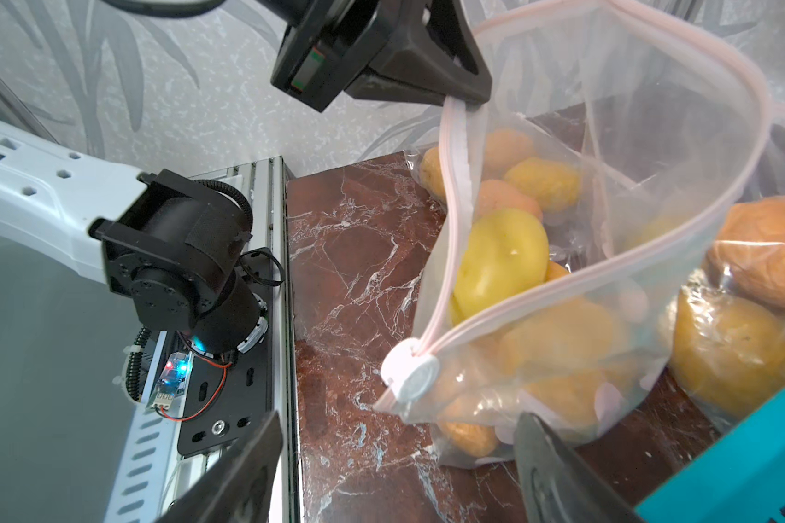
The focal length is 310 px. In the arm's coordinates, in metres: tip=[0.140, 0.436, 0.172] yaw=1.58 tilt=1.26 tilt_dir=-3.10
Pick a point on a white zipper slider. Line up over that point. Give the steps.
White zipper slider: at (410, 372)
Spot straight below the gripper: (424, 513)
Gap right in the picture: about 0.002 m
Gap up in the picture: about 0.028 m
Picture right, in the arm's axes = (cos(yaw), sin(yaw)) = (cos(1.58), sin(1.58)) = (-0.009, 1.000)
Picture up, in the arm's axes = (-sin(yaw), cos(yaw)) = (-1.000, -0.009)
Move = gap right * picture right + gap up * picture up = 0.002 * (-0.009, 1.000) + 0.028 * (-1.000, -0.009) = (-0.028, 0.002) m
Target = tip + move = (0.140, 0.436) + (-0.028, 0.002) = (0.112, 0.438) m
Distance to move = sqrt((-0.028)^2 + 0.002^2) = 0.028 m
Already lined up (within 0.02 m)? 0.028 >= 0.02, so no
